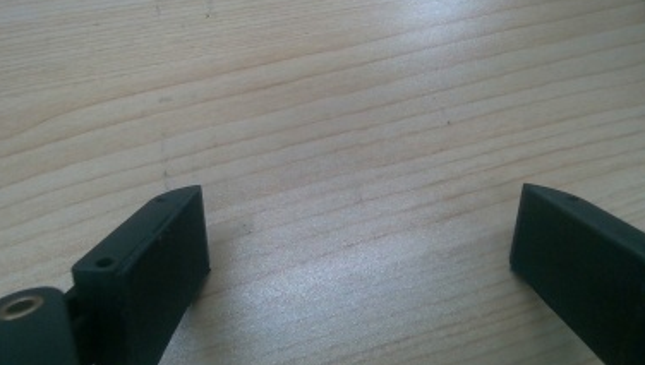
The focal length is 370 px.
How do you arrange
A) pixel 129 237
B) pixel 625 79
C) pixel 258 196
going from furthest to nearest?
pixel 625 79 → pixel 258 196 → pixel 129 237

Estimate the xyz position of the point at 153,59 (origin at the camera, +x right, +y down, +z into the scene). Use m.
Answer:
(-0.063, -0.046, 0.138)

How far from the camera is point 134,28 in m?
0.145

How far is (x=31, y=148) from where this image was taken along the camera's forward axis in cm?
12.0

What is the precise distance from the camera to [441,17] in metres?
0.149

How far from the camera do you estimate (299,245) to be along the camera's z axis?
10.6cm

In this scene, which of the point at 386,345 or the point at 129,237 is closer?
the point at 129,237

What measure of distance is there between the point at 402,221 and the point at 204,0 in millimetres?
121

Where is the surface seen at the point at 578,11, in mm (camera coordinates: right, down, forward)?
(104, -70, 151)

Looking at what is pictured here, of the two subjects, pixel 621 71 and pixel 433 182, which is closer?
pixel 433 182

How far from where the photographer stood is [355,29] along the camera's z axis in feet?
0.477

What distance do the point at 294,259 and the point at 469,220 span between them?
53 mm

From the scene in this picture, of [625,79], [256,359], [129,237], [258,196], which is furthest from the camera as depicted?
[625,79]

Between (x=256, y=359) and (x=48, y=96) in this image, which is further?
(x=48, y=96)

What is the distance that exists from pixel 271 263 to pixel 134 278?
4.7 cm

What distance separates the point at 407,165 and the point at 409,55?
4.8 centimetres

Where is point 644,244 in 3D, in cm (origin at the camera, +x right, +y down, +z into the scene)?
(5.5, 1.1, 6.4)

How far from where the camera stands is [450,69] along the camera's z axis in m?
0.136

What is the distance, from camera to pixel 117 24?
0.480 ft

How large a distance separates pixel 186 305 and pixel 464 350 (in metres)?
0.069

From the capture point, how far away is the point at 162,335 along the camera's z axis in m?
0.069

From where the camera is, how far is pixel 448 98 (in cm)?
13.0

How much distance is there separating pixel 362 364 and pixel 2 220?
11.2 cm
